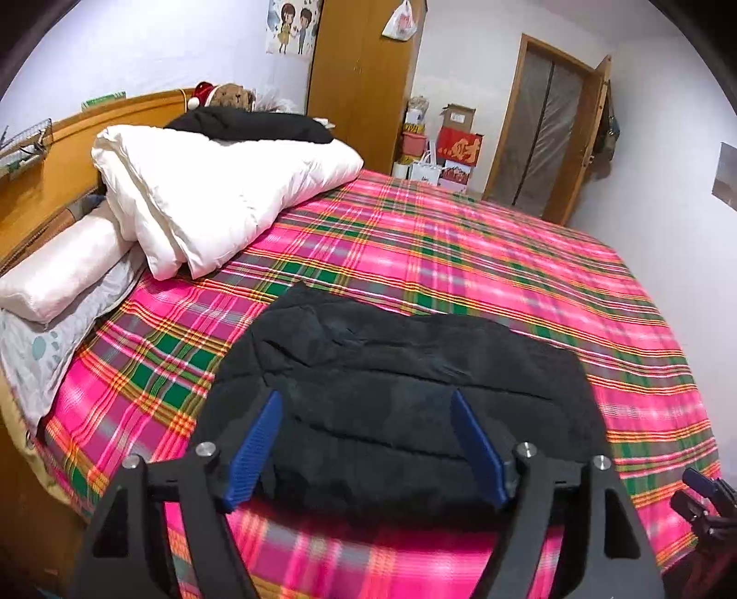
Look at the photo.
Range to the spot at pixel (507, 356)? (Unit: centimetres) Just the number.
29.5
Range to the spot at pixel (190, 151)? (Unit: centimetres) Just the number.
46.9
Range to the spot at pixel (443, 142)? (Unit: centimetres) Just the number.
218.7
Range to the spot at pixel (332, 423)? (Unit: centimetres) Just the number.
23.2
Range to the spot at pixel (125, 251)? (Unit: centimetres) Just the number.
43.7
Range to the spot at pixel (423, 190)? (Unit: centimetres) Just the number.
112.6
